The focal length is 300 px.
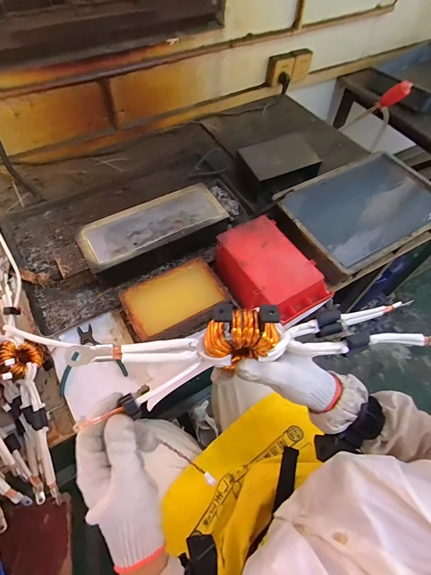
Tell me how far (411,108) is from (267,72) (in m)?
0.607

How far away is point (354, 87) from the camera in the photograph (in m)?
1.372

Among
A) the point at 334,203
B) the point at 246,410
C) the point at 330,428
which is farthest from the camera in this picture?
the point at 334,203

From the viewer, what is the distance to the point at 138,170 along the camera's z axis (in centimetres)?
97.5

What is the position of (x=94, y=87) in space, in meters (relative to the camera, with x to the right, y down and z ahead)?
(-0.352, -0.578, 0.904)

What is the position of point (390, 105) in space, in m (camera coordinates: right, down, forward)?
(0.690, -0.716, 1.222)

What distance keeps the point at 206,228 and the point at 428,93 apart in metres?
1.165

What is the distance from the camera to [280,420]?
0.586 meters

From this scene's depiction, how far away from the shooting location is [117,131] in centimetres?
102.8

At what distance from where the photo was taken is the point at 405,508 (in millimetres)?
231

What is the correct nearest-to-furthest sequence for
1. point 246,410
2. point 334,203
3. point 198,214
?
point 246,410 < point 198,214 < point 334,203

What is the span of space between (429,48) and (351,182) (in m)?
0.693

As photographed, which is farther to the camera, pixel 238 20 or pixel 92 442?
pixel 238 20

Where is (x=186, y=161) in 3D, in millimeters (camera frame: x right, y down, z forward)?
(-90, -389, 961)

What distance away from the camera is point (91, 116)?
0.955m

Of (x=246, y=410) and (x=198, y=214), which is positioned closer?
(x=246, y=410)

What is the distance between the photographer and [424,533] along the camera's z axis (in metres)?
0.211

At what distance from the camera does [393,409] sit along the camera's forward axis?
1.164 feet

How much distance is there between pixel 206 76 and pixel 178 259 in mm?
779

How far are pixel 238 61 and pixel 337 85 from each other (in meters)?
0.586

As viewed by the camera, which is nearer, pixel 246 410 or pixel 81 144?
pixel 246 410

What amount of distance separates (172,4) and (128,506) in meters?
1.171

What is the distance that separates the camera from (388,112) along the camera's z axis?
4.064 feet
